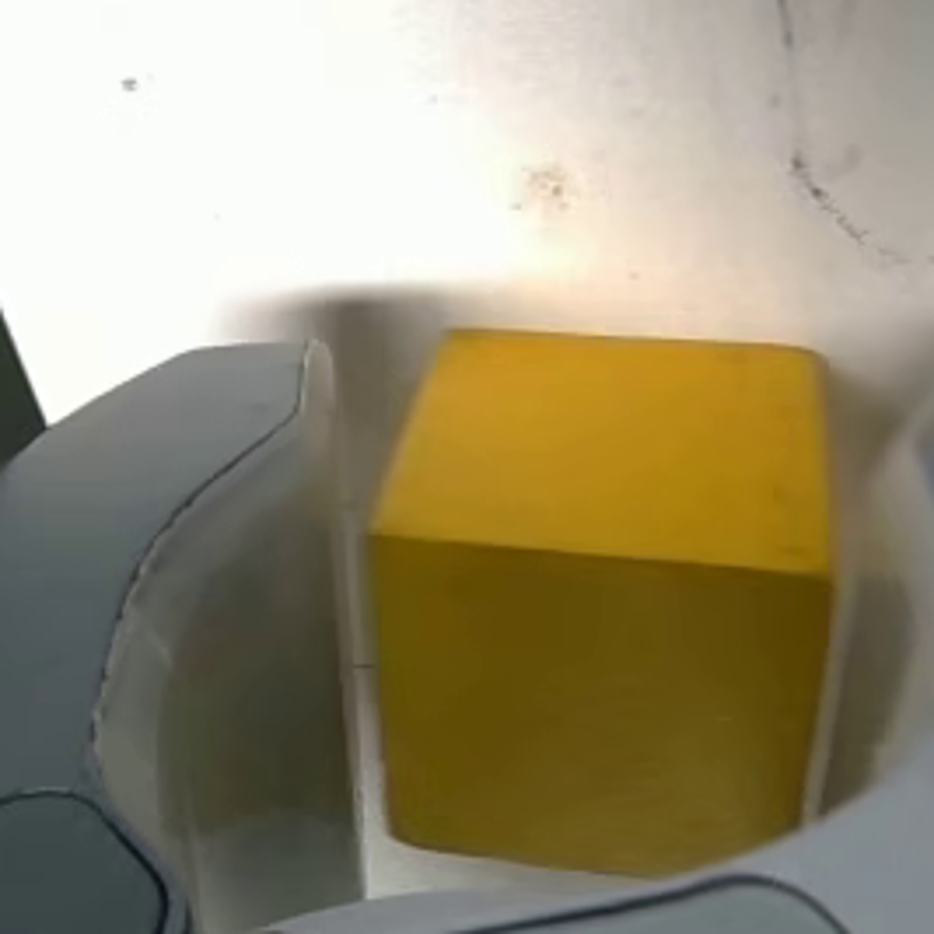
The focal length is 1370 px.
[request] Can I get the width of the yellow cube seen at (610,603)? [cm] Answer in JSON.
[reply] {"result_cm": 3.9}
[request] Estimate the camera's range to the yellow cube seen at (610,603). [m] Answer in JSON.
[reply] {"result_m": 0.116}
